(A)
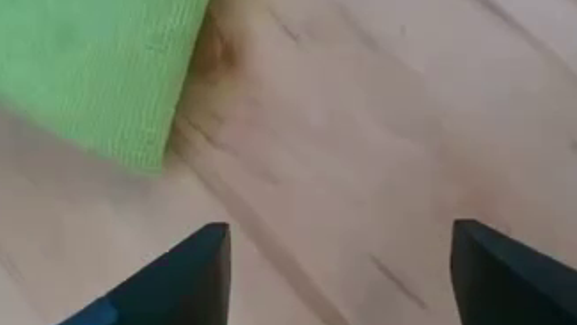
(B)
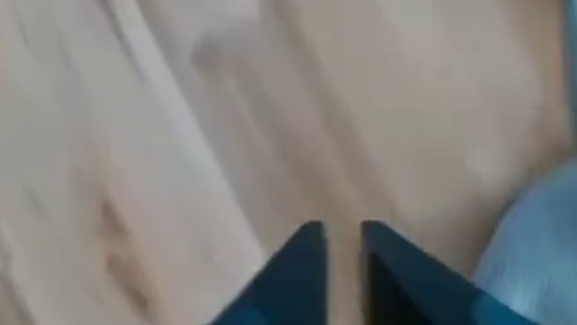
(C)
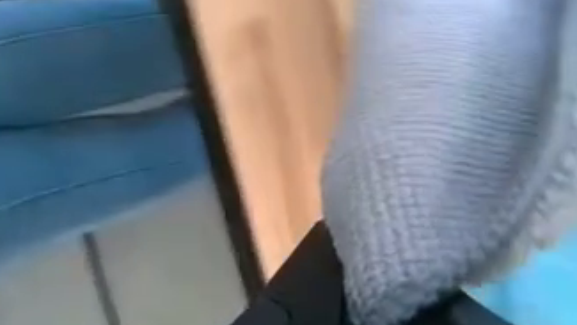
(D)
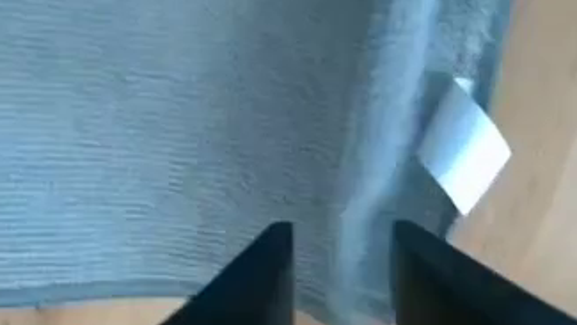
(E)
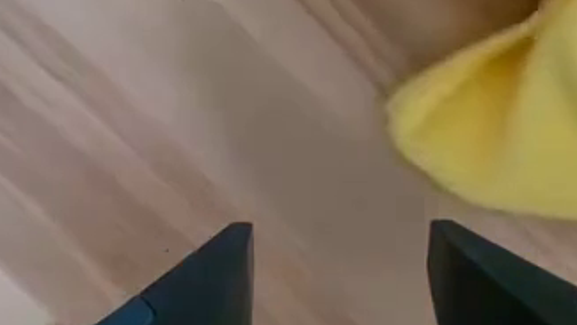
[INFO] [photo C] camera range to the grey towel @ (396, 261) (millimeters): 85
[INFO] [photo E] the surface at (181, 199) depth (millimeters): 154
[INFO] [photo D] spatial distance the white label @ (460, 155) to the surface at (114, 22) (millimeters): 95
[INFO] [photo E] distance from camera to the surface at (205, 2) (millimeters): 157
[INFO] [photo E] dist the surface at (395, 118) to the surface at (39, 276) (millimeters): 101
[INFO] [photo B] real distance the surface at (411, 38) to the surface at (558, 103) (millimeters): 64
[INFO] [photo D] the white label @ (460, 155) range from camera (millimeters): 148
